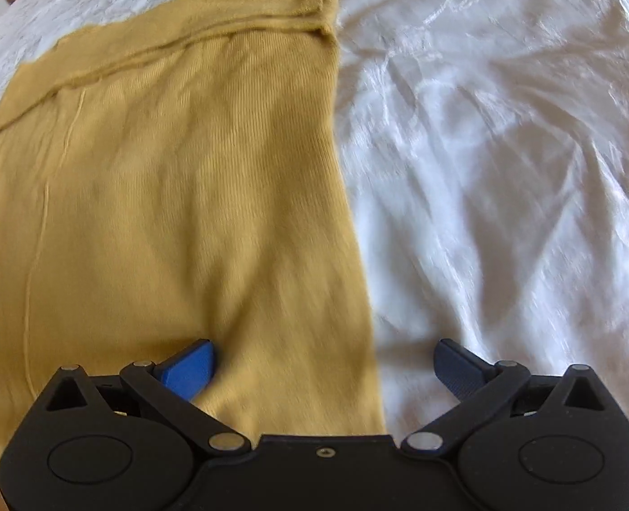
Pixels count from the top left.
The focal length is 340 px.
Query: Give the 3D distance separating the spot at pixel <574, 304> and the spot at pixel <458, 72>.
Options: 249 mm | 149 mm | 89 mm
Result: 149 mm
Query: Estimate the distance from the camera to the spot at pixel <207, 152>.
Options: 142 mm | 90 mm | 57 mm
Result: 142 mm
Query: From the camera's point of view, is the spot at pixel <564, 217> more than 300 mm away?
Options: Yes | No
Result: No
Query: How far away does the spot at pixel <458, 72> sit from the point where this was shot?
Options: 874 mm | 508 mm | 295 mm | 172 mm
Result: 172 mm
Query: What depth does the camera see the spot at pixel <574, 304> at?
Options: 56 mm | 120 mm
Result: 120 mm
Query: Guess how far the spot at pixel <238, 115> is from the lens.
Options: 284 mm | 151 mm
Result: 151 mm
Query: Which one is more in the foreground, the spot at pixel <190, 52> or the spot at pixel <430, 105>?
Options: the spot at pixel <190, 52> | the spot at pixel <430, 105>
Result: the spot at pixel <430, 105>
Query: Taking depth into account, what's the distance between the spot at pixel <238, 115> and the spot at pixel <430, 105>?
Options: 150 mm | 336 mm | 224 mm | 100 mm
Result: 100 mm
